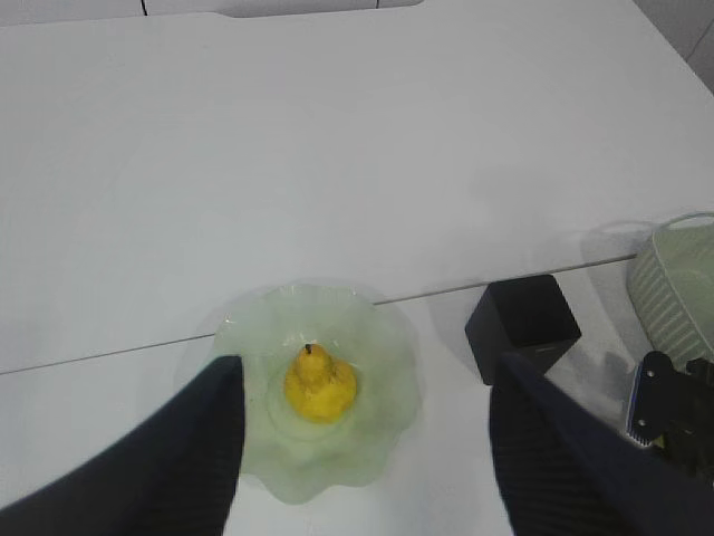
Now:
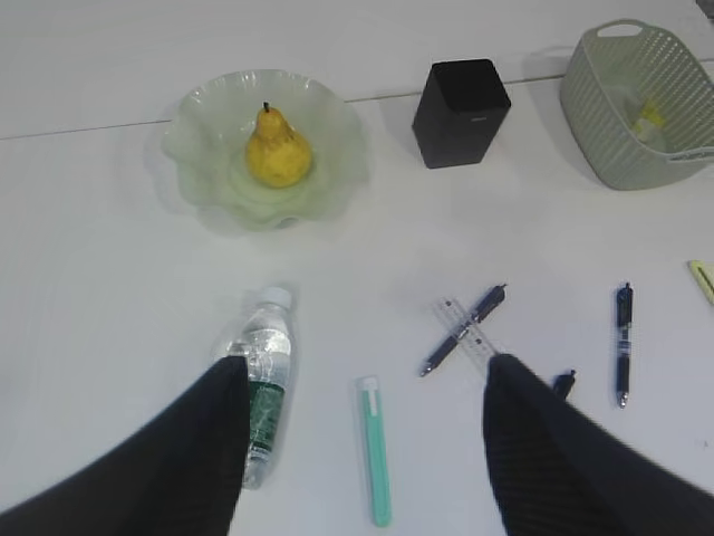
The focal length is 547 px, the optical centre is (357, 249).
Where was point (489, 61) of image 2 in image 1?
[552, 279]
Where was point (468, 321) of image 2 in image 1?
out of view
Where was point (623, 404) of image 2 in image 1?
out of view
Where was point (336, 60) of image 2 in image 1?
[379, 251]
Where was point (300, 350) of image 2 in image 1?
out of view
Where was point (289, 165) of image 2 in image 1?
[333, 407]
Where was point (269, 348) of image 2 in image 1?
out of view
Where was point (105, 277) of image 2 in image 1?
out of view
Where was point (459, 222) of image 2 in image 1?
hidden
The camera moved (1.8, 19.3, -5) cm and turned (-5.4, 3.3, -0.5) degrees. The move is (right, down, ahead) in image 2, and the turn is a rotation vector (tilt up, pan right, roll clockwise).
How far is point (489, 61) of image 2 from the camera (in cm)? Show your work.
In image 1: (552, 279)
Lens distortion: small
With the camera's turn undone = (552, 279) rotated by (5.4, -3.3, 0.5) degrees = (517, 229)
Disparity in y = 229 - 61 = 168 px
Pixels from centre = 229 - 249 = -20 px
Depth = (focal length * move down - pixels from centre * move ahead) / disparity = (547 * 19.3 - (-20) * (-5)) / 168 = (10557.1 - 100) / 168 = 10457.1 / 168 = 62.2 cm
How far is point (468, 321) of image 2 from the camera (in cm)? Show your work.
In image 1: out of view, so can't triangulate
Depth ≈ 58.5 cm
